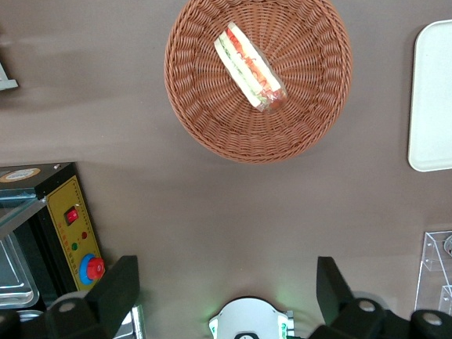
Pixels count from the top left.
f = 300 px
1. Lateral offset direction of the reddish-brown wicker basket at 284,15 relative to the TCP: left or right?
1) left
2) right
2
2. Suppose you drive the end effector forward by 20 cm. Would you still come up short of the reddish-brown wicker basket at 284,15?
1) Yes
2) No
1
